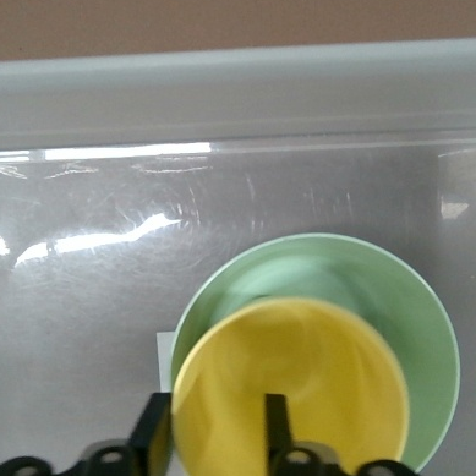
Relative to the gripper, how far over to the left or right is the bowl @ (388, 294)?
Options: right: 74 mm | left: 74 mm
right: 74 mm
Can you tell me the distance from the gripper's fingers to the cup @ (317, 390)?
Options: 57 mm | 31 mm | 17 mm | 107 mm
57 mm
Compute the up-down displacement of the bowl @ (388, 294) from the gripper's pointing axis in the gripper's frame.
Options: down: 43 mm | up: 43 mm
up: 43 mm
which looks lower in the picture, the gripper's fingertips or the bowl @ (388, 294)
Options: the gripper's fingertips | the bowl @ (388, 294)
the gripper's fingertips
